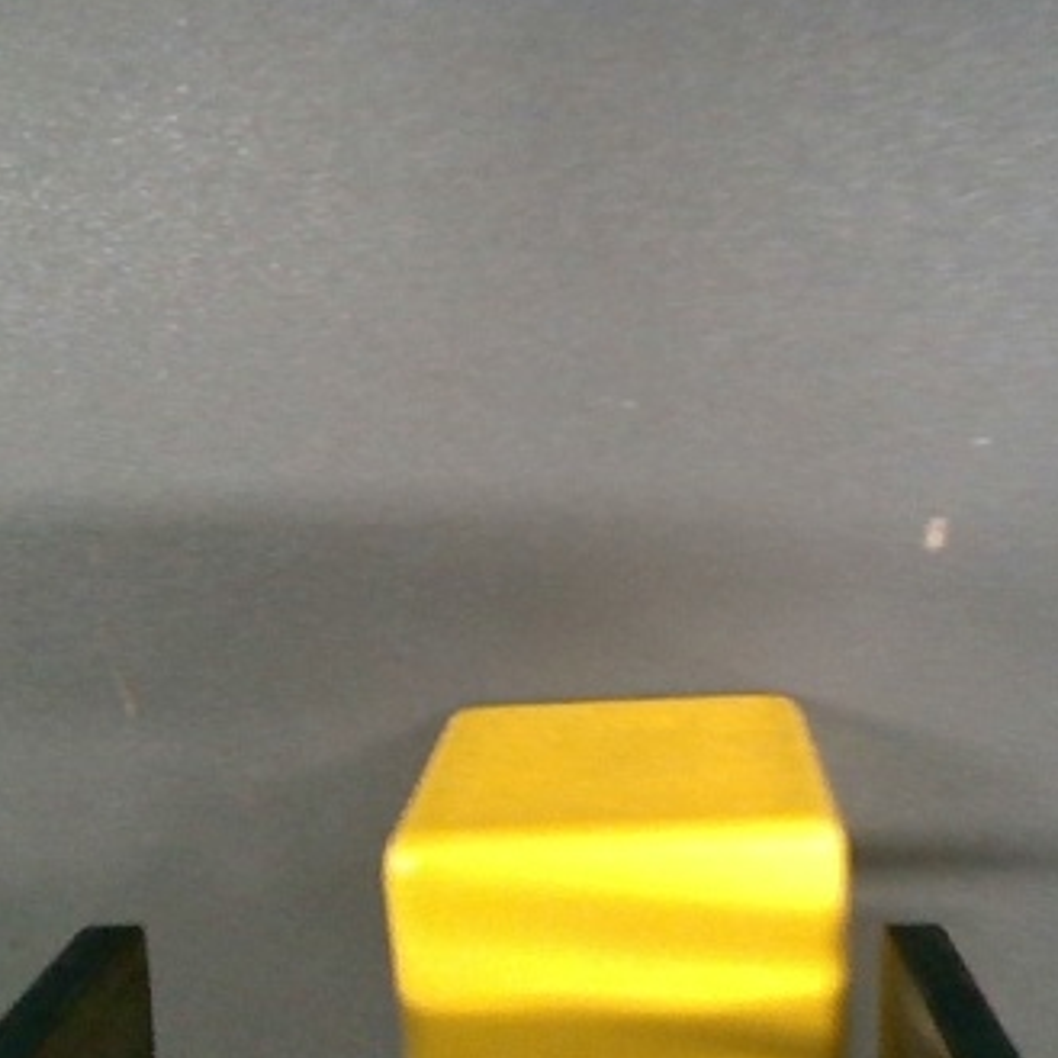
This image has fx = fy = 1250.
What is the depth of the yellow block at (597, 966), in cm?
13.1
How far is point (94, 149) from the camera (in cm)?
17.3
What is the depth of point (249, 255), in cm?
17.4
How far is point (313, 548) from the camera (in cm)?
18.0
